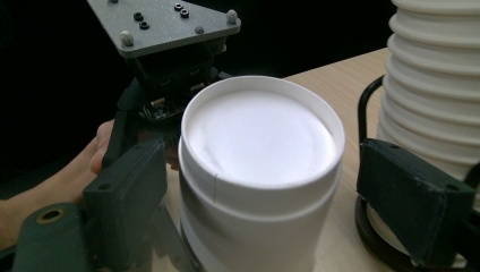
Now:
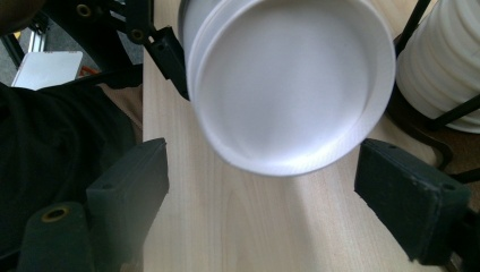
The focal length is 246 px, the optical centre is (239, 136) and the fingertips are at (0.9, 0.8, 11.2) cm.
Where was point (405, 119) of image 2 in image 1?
[389, 258]
